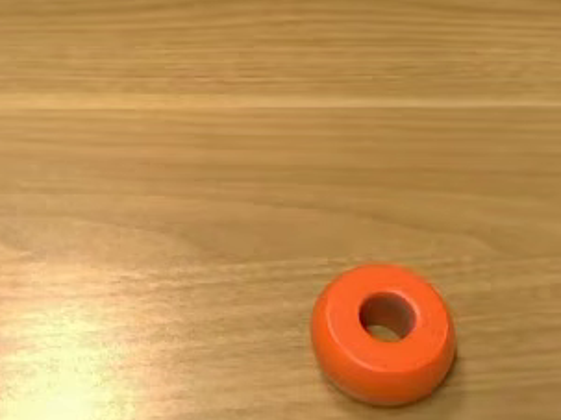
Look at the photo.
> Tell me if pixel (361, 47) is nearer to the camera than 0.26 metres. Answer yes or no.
no
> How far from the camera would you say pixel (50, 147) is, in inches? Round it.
Looks like 11 inches.
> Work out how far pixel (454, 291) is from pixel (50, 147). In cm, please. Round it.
My estimate is 16 centimetres.
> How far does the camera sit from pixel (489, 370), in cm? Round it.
23 centimetres, roughly.
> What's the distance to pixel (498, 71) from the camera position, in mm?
That's 326 millimetres.
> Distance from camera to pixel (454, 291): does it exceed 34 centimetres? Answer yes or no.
no
